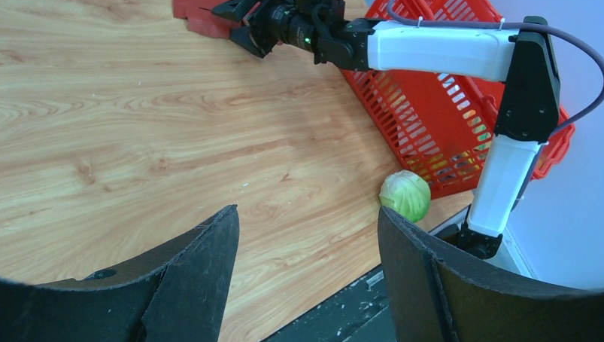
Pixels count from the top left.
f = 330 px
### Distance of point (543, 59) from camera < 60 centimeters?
yes

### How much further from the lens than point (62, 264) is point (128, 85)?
12.1 centimeters

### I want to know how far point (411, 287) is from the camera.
9.9 centimeters

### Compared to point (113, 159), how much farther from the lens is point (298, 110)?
20.2 centimeters

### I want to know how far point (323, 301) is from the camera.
49.9 centimeters

